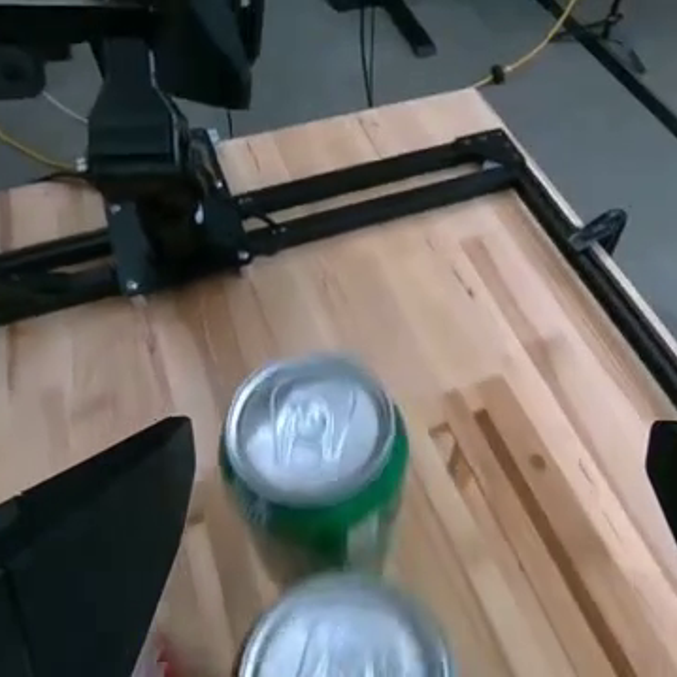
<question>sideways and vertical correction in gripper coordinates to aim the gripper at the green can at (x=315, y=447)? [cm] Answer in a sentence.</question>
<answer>To center the green can at (x=315, y=447) on the tool axis, the gripper moves 3.1 centimetres to the left and 4.4 centimetres down.</answer>
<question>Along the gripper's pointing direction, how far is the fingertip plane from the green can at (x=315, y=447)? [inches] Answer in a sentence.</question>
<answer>The axial distance from the jaws to the green can at (x=315, y=447) is 2.8 inches.</answer>
